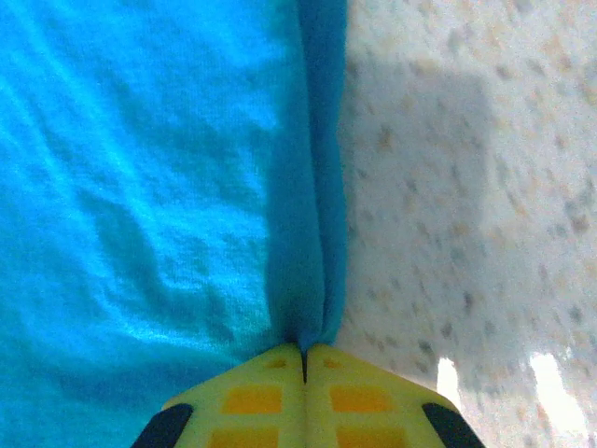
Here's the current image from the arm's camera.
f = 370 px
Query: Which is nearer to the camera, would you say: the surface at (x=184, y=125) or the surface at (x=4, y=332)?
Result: surface at (x=184, y=125)
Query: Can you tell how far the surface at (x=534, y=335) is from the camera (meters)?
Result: 0.082
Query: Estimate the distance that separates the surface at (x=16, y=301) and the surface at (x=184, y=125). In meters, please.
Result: 0.082
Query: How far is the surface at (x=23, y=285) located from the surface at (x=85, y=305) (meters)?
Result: 0.022
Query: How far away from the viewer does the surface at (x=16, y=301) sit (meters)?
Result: 0.115
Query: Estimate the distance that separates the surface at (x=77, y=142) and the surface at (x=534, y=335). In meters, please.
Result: 0.125
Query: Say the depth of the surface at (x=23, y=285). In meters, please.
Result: 0.113
